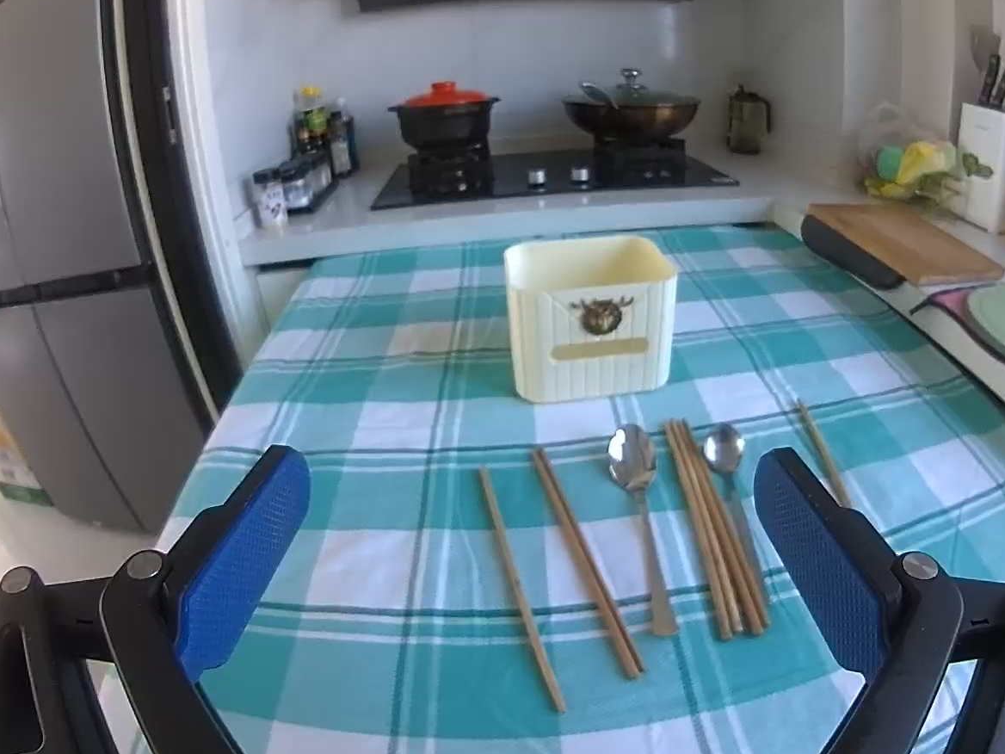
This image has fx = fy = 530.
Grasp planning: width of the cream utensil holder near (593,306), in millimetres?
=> Approx. 156 millimetres.
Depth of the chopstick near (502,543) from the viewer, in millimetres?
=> Approx. 368 millimetres.
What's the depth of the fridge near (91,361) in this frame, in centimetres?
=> Approx. 88.5 centimetres.
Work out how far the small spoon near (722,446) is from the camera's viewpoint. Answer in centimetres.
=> Approx. 42.4 centimetres.
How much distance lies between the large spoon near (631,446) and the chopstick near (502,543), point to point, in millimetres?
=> Approx. 137 millimetres.
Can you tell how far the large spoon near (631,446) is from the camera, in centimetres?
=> Approx. 43.2 centimetres.
